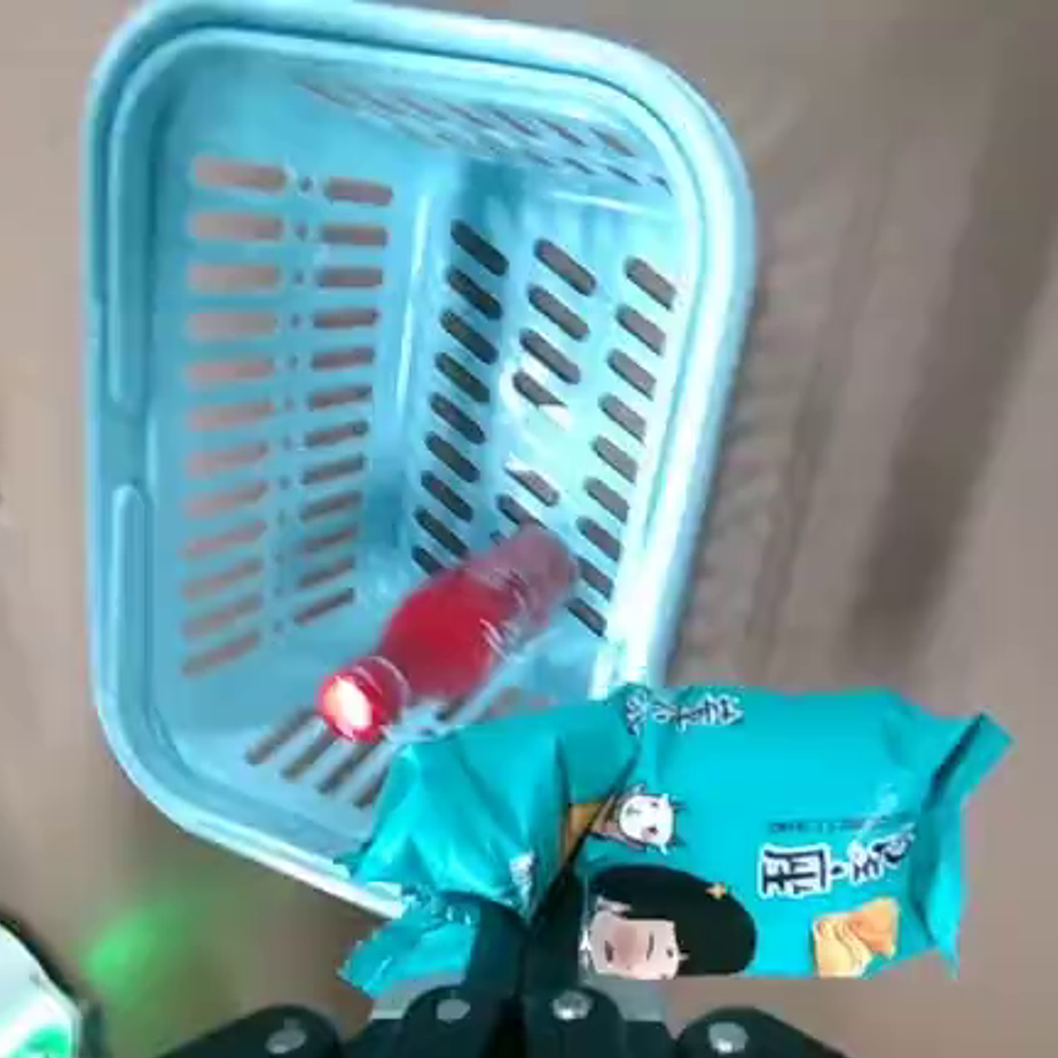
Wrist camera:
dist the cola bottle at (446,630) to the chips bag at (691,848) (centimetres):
26
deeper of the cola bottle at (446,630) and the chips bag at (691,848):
cola bottle
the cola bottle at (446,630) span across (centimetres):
5
